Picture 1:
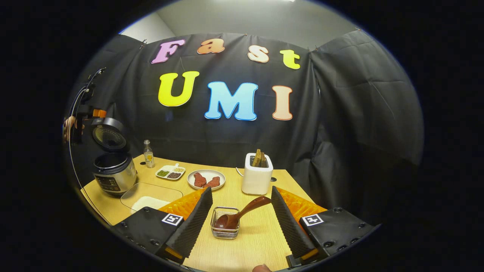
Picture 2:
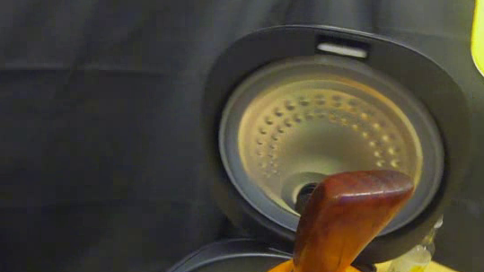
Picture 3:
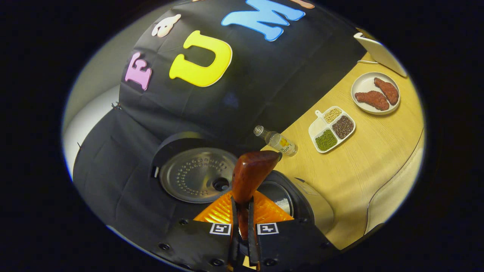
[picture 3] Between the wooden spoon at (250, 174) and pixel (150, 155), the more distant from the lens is pixel (150, 155).
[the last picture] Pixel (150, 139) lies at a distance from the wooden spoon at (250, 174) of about 912 millimetres.
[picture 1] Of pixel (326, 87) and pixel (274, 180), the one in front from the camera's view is pixel (274, 180).
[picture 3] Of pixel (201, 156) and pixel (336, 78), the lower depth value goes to pixel (201, 156).
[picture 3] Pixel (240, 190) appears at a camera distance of 94 millimetres.
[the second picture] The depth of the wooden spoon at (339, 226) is 83 millimetres.
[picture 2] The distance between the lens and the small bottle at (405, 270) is 344 millimetres.
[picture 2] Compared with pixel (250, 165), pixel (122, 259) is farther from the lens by 569 millimetres.
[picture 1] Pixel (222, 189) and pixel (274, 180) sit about 293 millimetres from each other.
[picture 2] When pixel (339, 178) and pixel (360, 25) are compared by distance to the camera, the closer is pixel (339, 178).
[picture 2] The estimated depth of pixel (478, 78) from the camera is 422 millimetres.
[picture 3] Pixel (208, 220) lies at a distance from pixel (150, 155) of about 848 millimetres.
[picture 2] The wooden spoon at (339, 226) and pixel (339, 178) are 17 millimetres apart.
